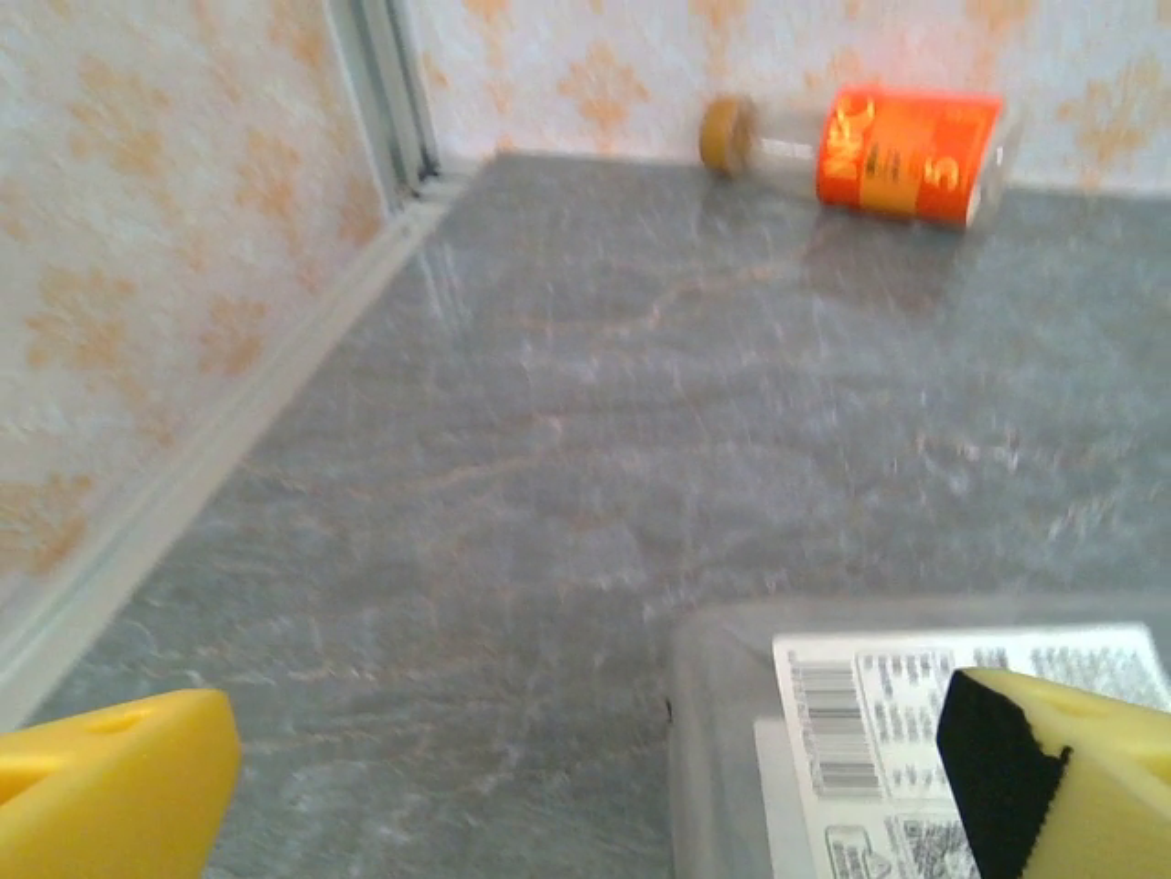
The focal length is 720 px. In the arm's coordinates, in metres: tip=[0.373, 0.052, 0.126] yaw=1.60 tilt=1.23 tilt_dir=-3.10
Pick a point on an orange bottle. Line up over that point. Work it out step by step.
Orange bottle: pixel (912, 156)
Spot straight below the gripper: below the image
Gap right in the image ≈ 0.153 m
Gap up in the image ≈ 0.298 m
Image right, in the arm's axes = (cos(yaw), sin(yaw)) = (cos(1.60), sin(1.60)) = (-0.029, 1.000)
Image up, in the arm's axes = (-sin(yaw), cos(yaw)) = (-1.000, -0.029)
Move = gap right · image right + gap up · image up = 0.153 · (-0.029, 1.000) + 0.298 · (-1.000, -0.029) = (-0.302, 0.144) m
Target = tip + move = (0.373, 0.052) + (-0.302, 0.144) = (0.071, 0.196) m
Length of the move = √((-0.302)² + 0.144²) = 0.335 m
Lined up already (within 0.02 m)? 0.335 ≥ 0.02, so no
